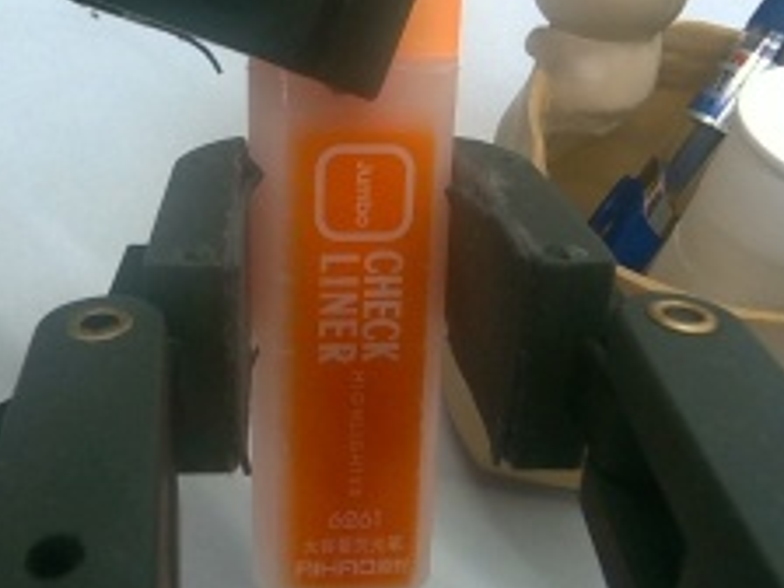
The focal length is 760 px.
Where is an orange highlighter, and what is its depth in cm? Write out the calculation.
Position in the image: (348, 152)
Edges: (253, 208), (446, 208)
Apparent span = 446 - 253 = 193 px
Actual span ~ 2.2 cm
Distance from the camera = focal length * actual span / apparent span = 760 * 2.2 / 193 = 8.7 cm
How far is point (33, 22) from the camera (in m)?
0.275
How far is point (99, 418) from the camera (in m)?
0.058
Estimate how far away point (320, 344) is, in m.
0.086
